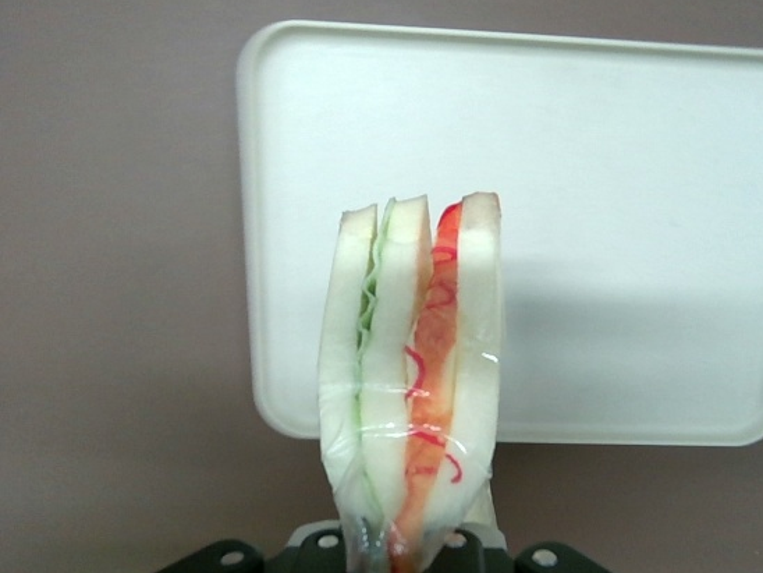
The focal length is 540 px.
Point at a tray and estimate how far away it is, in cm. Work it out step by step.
Pixel: (655, 234)
Endpoints: (539, 442), (546, 37)
Size in the image = √((546 − 539)² + (442 − 37)²) = 405 px
Real size ≈ 27.1 cm
Distance from the camera = focal length × real size / size in the image = 540 × 27.1 / 405 = 36.1 cm
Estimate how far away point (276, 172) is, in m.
0.342
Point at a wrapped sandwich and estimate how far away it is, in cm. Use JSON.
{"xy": [411, 386], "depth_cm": 12.5}
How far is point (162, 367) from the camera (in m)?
0.375
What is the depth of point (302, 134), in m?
0.336
